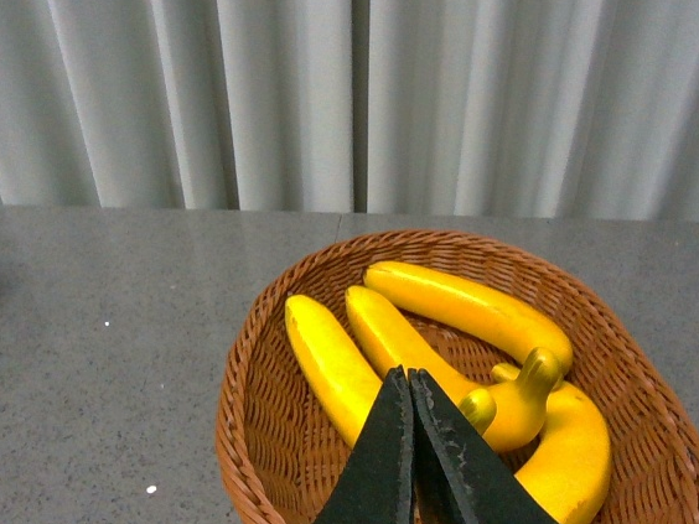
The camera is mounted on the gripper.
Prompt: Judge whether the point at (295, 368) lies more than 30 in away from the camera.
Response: no

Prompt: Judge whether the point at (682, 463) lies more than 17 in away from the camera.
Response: no

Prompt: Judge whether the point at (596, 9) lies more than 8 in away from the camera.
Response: yes

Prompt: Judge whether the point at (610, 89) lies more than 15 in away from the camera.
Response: yes

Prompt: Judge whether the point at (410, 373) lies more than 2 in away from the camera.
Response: yes

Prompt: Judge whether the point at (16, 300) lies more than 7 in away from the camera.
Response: yes

